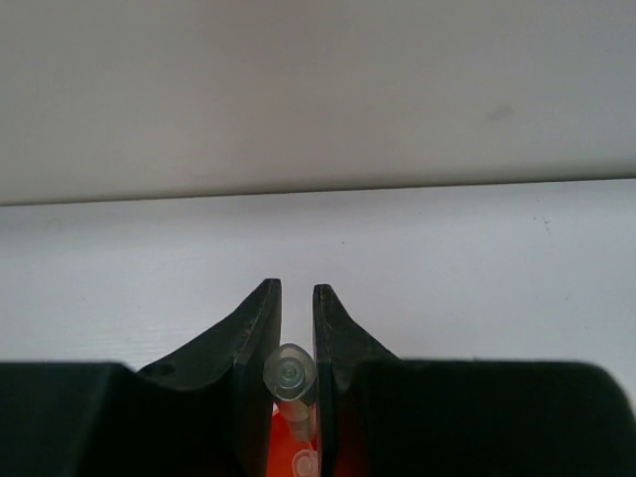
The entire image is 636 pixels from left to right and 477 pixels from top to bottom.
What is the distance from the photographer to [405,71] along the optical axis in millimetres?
260

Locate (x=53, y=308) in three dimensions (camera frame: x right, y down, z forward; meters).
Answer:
(-0.190, 0.050, 0.301)

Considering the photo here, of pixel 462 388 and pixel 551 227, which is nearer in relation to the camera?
pixel 462 388

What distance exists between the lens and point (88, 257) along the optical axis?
31.9 cm

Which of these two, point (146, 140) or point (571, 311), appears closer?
point (146, 140)

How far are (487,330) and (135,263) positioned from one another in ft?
0.910

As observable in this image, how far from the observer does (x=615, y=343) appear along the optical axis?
0.346m

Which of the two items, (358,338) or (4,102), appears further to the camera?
(4,102)

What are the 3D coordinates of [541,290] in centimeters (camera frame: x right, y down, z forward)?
(18.6, 4.3, 35.8)

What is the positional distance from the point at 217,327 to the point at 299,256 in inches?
9.53

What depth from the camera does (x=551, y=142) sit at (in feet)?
1.157

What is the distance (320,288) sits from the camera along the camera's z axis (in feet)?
0.451

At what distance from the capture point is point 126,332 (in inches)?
11.85

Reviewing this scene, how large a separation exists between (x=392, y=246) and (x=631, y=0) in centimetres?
21.3

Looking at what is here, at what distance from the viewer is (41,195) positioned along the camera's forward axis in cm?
32.6

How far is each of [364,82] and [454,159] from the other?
0.429 feet

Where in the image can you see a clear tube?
[290,375]

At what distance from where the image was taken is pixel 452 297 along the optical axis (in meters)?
0.345
